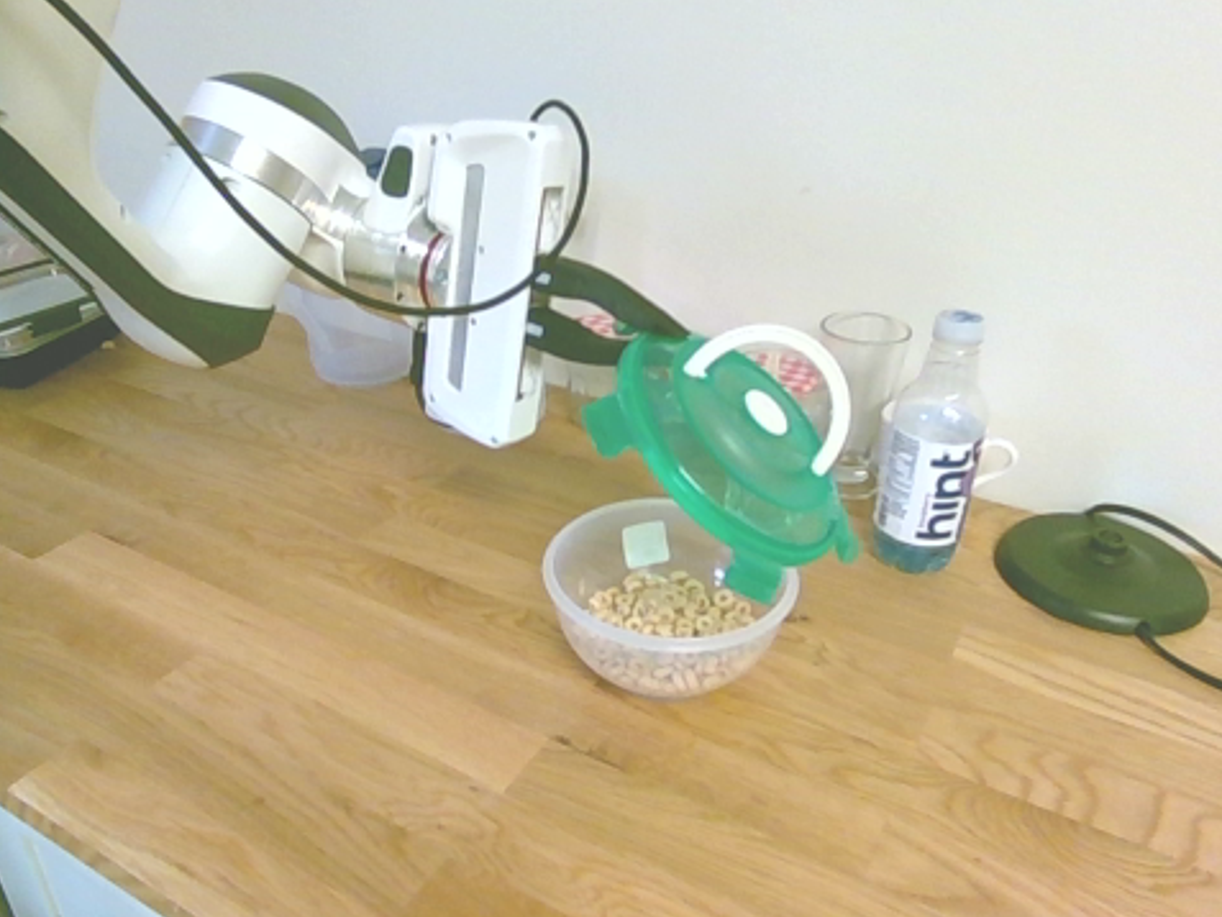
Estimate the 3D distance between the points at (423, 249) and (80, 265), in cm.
19.8
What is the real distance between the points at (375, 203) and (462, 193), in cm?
5.8
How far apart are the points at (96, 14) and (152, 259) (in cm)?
14.0
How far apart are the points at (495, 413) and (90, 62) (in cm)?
29.8
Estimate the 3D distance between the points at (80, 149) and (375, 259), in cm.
20.2
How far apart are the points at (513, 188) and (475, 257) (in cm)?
5.2
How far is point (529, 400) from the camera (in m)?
0.649
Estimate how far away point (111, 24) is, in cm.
42.3
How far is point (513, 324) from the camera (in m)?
0.610
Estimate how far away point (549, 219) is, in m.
0.608
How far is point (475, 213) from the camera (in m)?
0.605
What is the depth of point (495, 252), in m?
0.601
